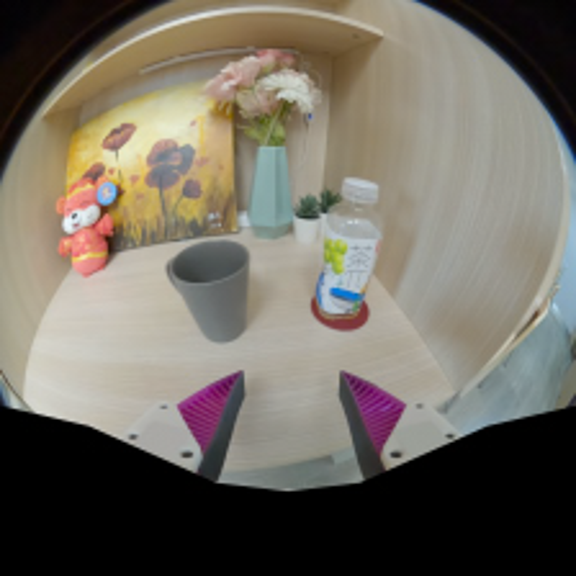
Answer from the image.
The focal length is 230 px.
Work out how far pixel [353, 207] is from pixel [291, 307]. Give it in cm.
Roughly 17.0 cm.
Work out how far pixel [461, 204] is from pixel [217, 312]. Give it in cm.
Roughly 30.1 cm.
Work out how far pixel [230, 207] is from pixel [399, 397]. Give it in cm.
Roughly 47.4 cm.
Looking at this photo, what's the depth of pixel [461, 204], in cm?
It's roughly 18.6 cm from the lens.
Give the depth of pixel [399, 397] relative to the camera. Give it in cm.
Maybe 21.6 cm.
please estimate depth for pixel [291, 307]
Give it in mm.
Looks like 330 mm.
